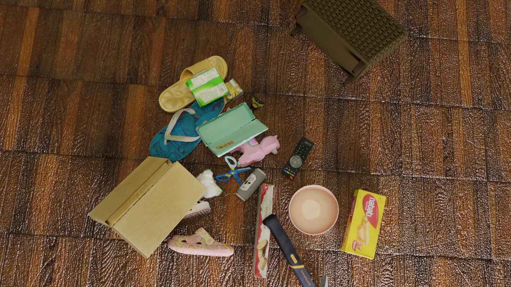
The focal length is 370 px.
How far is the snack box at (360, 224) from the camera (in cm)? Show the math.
Opposite edges: (370, 191), (356, 255)
Real size across the view ≈ 20.3 cm
Size in the image = √((370 − 356)² + (255 − 191)²) = 66 px
Depth = focal length × real size ÷ size in the image = 370 × 20.3 ÷ 66 = 113.8 cm
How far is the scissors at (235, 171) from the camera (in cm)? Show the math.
Opposite edges: (224, 157), (250, 169)
Real size across the view ≈ 9.1 cm
Size in the image = √((250 − 224)² + (169 − 157)²) = 29 px
Depth = focal length × real size ÷ size in the image = 370 × 9.1 ÷ 29 = 116.1 cm
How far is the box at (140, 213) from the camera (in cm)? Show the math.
Opposite edges: (181, 164), (119, 235)
Real size across the view ≈ 26.7 cm
Size in the image = √((181 − 119)² + (235 − 164)²) = 94 px
Depth = focal length × real size ÷ size in the image = 370 × 26.7 ÷ 94 = 105.1 cm
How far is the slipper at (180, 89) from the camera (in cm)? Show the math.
Opposite edges: (160, 106), (224, 60)
Real size across the view ≈ 25.7 cm
Size in the image = √((224 − 160)² + (106 − 60)²) = 79 px
Depth = focal length × real size ÷ size in the image = 370 × 25.7 ÷ 79 = 120.4 cm
